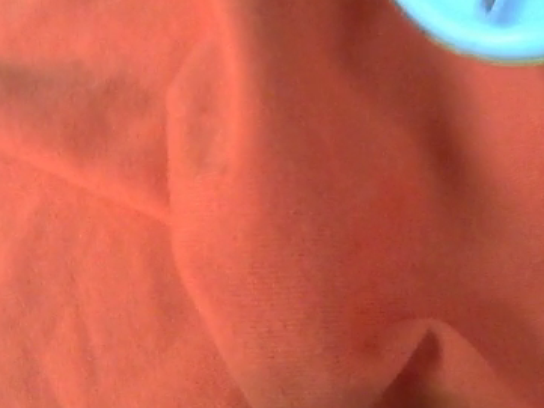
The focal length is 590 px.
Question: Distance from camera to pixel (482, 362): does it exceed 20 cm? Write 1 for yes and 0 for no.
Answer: 0

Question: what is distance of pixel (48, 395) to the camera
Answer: Approximately 11.9 cm.

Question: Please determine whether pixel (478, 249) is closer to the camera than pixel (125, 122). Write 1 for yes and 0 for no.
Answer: 1

